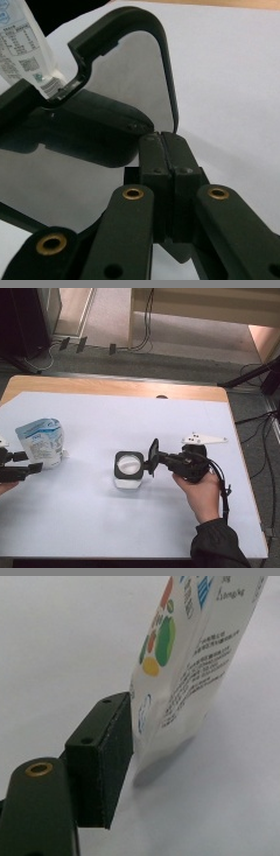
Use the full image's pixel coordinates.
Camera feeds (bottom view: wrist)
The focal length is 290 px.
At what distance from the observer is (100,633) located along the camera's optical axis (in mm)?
205

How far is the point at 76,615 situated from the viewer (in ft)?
0.692

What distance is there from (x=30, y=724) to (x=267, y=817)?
0.139 m

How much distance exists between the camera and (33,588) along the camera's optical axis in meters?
0.219

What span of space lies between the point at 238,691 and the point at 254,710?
0.056 feet

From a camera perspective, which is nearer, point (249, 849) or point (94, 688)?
point (249, 849)

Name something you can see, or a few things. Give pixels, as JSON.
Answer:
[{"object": "pouch", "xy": [193, 650]}]

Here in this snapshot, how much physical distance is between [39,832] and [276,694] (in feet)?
0.603

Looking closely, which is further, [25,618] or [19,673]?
[25,618]

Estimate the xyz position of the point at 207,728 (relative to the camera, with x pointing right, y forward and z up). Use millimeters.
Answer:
(42, 176, -8)

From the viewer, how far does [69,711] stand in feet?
0.569

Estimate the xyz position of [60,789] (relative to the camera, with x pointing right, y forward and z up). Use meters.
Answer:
(-0.017, 0.068, -0.016)

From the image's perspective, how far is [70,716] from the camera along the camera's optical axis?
6.77 inches

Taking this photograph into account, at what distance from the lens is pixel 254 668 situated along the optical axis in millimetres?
205

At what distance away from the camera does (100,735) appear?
78 millimetres

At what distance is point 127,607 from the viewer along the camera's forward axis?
22.1 cm

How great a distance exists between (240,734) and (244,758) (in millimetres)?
16

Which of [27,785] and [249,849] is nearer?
[27,785]
